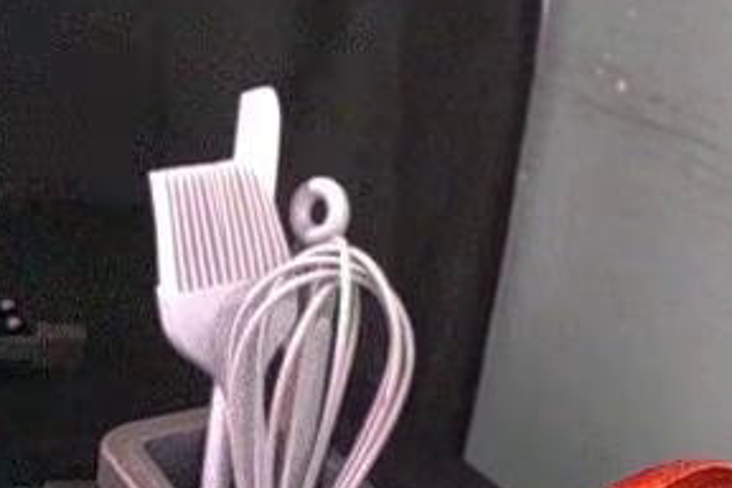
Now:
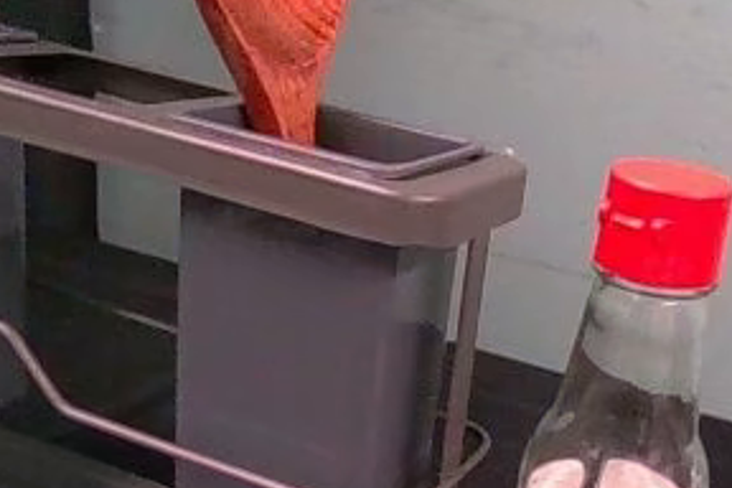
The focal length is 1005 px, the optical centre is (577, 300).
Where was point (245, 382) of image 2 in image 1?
out of view
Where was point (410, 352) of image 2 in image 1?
out of view
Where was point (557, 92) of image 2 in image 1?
out of view
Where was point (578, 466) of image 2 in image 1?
out of view
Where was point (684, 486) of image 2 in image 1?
out of view
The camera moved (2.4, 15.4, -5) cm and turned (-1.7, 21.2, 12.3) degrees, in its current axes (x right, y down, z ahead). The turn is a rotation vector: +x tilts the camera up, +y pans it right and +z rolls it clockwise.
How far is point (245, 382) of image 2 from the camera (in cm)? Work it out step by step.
Same point in image 1: out of view, so can't triangulate
Depth ≈ 24.8 cm
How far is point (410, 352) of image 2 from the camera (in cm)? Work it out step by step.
Same point in image 1: out of view, so can't triangulate
Depth ≈ 24.6 cm
